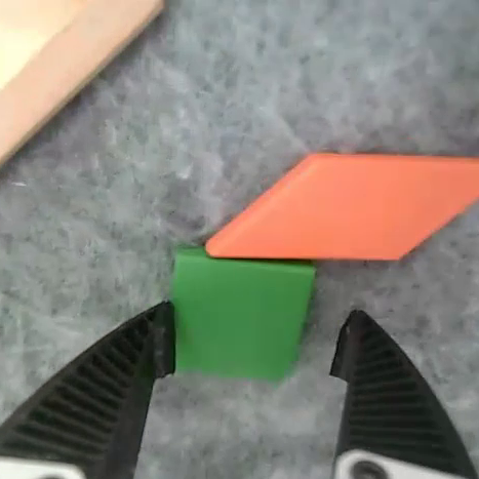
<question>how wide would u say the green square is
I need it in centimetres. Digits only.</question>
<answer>3.3</answer>
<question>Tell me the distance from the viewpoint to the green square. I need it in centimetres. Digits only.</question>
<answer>11.7</answer>
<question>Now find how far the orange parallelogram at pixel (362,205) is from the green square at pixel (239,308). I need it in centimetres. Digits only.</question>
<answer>3.9</answer>
